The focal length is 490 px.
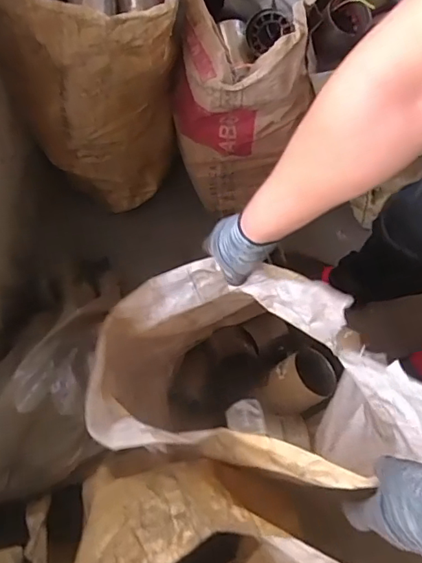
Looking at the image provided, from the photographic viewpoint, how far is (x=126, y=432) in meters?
0.664

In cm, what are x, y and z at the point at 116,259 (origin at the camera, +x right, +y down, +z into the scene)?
(-25.4, -7.1, 127.1)

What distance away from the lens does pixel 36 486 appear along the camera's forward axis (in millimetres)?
997

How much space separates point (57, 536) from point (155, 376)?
0.360 m

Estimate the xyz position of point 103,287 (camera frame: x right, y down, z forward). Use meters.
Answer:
(-0.282, 0.001, 1.259)

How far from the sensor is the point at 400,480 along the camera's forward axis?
1.770 feet

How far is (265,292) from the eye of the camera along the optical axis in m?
0.725

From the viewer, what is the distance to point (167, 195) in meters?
1.279

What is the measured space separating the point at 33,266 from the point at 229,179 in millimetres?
534

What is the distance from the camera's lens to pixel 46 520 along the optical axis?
0.980 metres

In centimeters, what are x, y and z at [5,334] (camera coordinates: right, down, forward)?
(-48.9, 11.2, 115.1)

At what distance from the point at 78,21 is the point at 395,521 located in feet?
2.624

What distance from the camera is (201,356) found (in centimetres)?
106.0

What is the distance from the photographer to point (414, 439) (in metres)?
0.673

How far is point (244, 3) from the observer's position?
1.033 metres

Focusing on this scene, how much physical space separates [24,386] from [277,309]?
525mm
